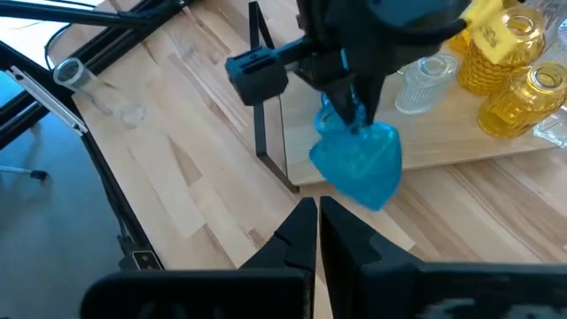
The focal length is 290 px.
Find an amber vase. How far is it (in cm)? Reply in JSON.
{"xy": [528, 98], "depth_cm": 30.0}
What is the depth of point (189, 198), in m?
0.479
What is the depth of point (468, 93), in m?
0.398
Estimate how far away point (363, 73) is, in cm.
17.8
